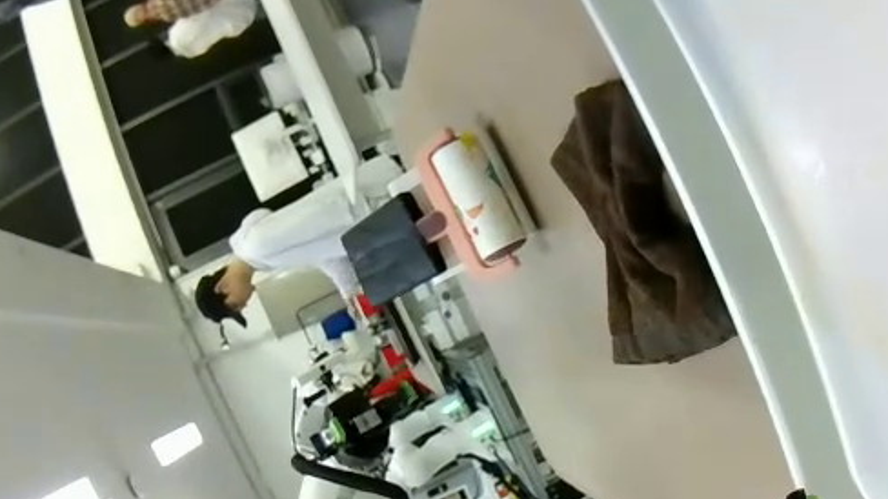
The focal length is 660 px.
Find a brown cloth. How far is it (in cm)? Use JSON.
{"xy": [666, 306], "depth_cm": 34.4}
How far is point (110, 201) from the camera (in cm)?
526.9
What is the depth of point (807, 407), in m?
0.280
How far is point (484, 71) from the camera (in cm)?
51.0
